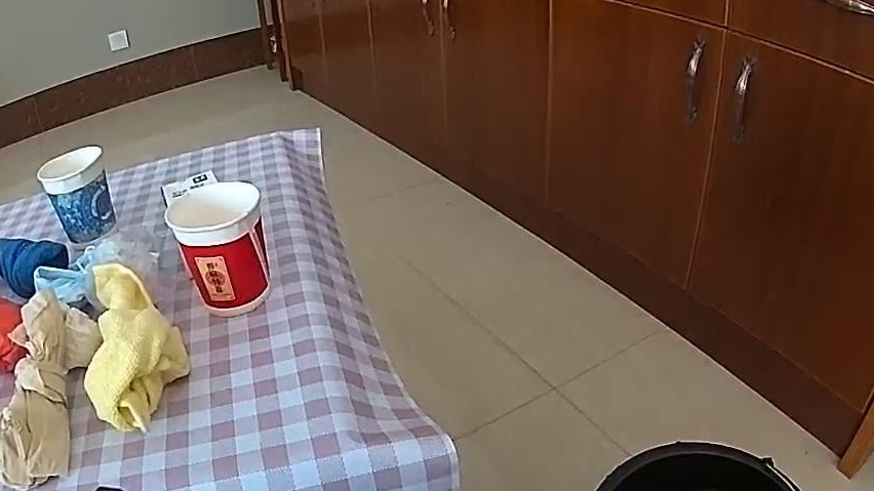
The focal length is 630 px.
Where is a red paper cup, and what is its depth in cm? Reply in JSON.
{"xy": [212, 221], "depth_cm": 41.2}
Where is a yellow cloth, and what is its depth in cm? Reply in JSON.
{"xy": [138, 361], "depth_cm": 34.6}
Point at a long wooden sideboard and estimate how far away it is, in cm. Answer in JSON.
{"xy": [743, 101], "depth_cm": 75.0}
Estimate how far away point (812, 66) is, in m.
0.64
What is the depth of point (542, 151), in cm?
122.4
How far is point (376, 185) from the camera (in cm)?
162.7
